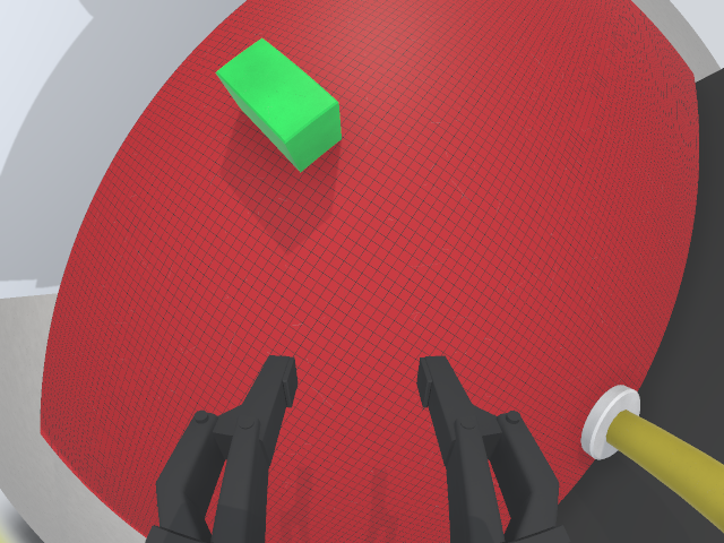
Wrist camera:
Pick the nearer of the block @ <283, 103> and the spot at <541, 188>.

the block @ <283, 103>

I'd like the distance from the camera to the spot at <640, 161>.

23 cm

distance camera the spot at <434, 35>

22 cm

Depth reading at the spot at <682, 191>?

23 cm

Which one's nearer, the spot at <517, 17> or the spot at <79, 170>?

the spot at <517, 17>

